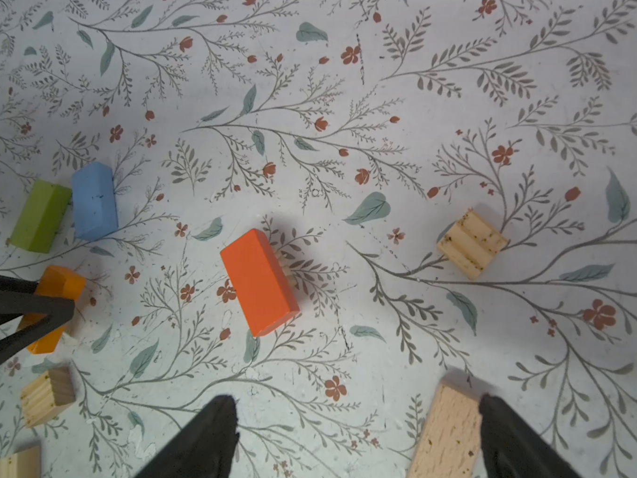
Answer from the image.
Along the camera's left-right direction, which way would the long plain tan block @ (445, 448) have to move to get farther from the wood block tower: right or left?
Answer: right
Which of the long plain tan block @ (445, 448) or the wood block tower has the larger y coordinate if y increases upward in the image?
Answer: the wood block tower
If I stand where the camera is, which way do I move my hand to go from the long plain tan block @ (445, 448) to the wood block tower, left or right?
Answer: left
